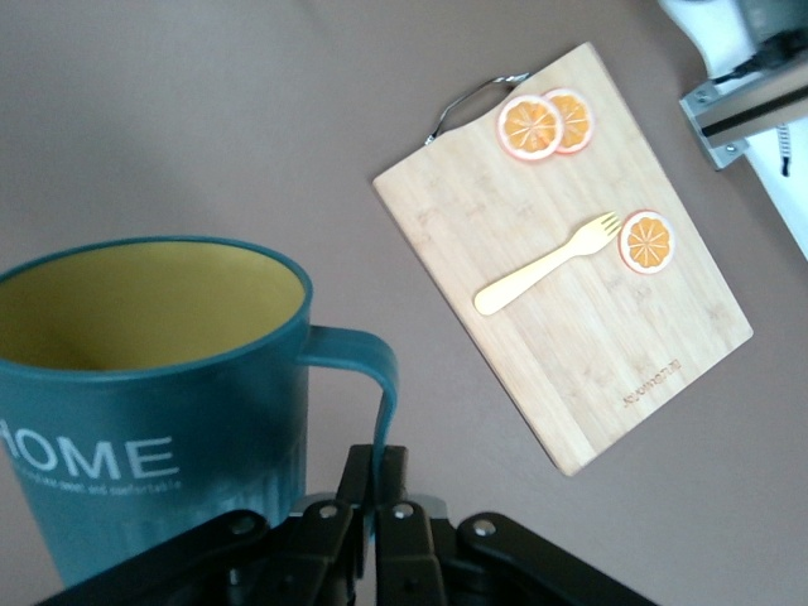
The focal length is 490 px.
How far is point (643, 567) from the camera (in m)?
0.496
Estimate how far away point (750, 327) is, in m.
0.482
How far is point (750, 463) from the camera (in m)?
0.507
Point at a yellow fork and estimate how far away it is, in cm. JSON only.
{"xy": [549, 263], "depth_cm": 44.1}
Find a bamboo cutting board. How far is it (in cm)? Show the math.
Pixel: (567, 365)
Opposite edges: (482, 116), (666, 401)
Span in pixels = sqrt((666 - 482)^2 + (401 - 116)^2) = 339 px
Actual span ≈ 32.1 cm
Depth = focal length * actual span / span in pixels = 490 * 32.1 / 339 = 46.4 cm
